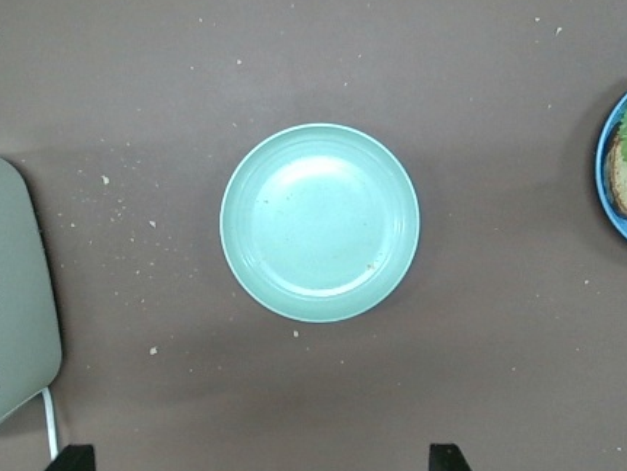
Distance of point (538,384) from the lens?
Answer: Looks like 0.612 meters.
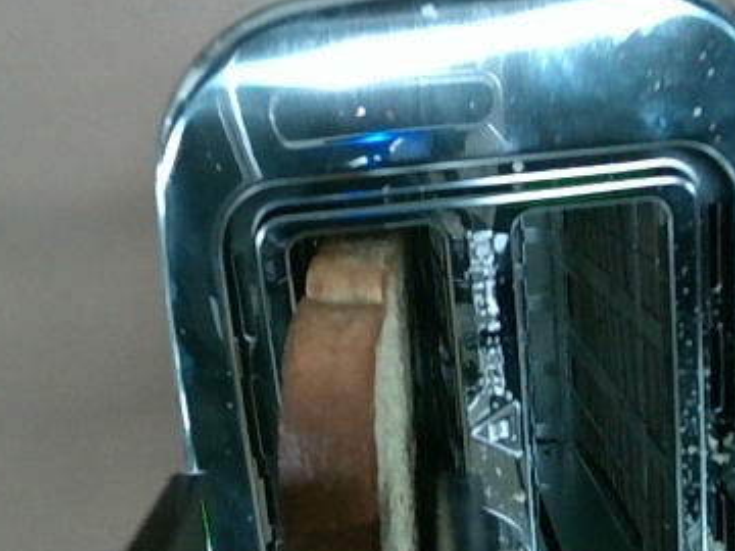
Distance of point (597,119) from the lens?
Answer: Looks like 0.172 meters.
